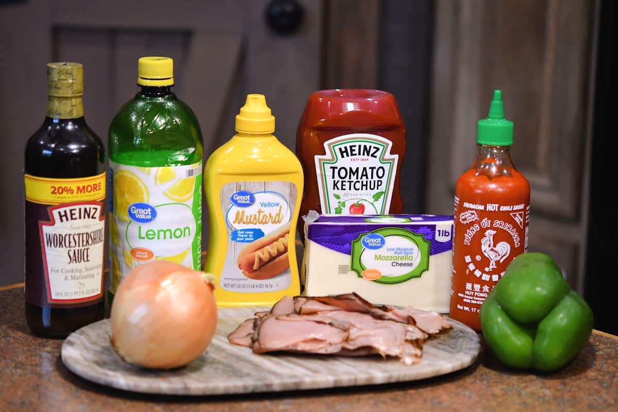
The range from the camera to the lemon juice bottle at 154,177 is 109.2 centimetres.
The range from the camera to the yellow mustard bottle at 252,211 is 114.2 centimetres.
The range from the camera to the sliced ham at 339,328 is 104.7 centimetres.
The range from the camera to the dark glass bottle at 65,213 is 105.7 centimetres.
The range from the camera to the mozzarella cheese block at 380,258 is 115.3 centimetres.
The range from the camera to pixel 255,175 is 113.6 centimetres.
